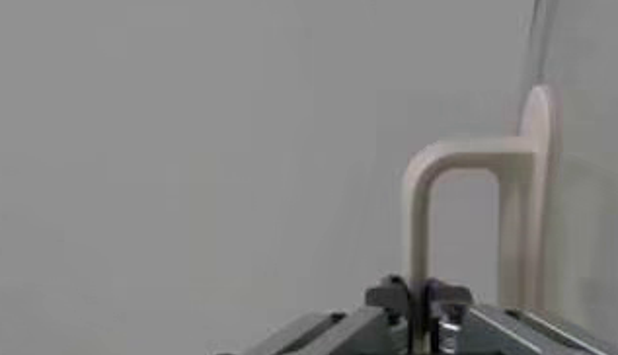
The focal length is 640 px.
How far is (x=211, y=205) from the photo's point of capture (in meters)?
0.586

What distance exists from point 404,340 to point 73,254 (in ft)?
1.518

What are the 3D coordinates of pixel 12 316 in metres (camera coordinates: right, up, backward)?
(-0.271, -0.127, -0.632)

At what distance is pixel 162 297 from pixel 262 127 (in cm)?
17.9

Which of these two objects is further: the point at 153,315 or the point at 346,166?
the point at 153,315

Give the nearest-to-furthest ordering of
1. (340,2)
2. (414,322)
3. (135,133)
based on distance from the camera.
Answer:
(414,322)
(340,2)
(135,133)

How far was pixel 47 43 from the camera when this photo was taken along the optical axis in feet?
1.955

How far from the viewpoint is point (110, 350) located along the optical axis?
616 mm

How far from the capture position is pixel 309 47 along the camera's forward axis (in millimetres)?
551

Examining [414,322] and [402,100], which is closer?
[414,322]

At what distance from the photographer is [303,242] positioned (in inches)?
22.38

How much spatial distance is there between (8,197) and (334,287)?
310 mm

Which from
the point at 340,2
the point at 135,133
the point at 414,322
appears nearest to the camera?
the point at 414,322

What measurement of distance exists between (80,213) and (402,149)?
0.298 meters

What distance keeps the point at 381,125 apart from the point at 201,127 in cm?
15.9

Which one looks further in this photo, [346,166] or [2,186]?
[2,186]

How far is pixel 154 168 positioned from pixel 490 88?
0.304 m

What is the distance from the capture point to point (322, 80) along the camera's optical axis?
0.551 meters

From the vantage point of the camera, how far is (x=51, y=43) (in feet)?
1.952

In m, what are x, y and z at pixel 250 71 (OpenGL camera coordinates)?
(-0.049, 0.093, -0.565)

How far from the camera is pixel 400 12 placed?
0.532 m

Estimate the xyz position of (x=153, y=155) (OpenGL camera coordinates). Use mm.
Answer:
(-137, 21, -590)

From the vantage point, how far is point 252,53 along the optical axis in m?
0.562
